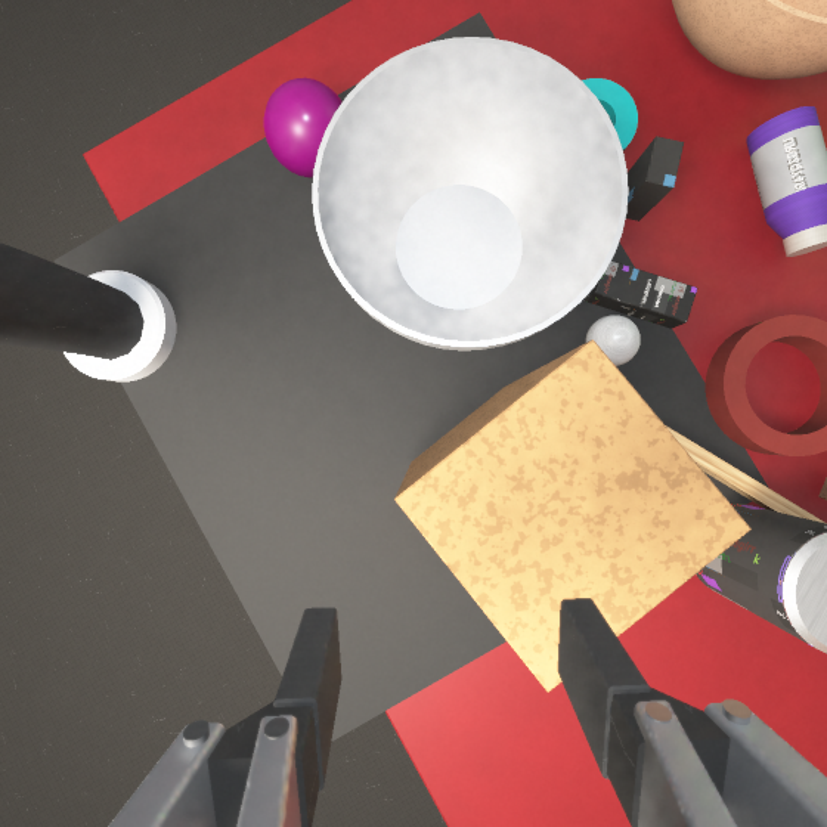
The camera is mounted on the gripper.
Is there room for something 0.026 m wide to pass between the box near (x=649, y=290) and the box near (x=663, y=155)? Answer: Yes.
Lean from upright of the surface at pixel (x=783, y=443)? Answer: 90°.
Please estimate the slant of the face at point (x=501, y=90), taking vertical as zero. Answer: 15°.
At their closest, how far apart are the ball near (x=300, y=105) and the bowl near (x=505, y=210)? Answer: 0.023 m.
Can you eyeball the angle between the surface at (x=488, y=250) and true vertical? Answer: 90°.
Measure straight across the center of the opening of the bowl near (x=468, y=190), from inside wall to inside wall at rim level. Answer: 0.192 m.
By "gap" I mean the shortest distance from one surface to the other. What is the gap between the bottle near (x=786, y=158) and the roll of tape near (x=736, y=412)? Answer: 0.049 m.
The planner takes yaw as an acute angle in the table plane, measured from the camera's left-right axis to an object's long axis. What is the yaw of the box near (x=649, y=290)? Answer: 18°.
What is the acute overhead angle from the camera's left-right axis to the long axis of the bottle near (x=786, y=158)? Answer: 78°.
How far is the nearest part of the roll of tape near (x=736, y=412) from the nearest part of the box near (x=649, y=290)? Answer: 0.041 m.
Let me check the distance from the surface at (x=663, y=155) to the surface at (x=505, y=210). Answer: 0.117 m.
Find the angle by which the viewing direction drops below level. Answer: 88°.
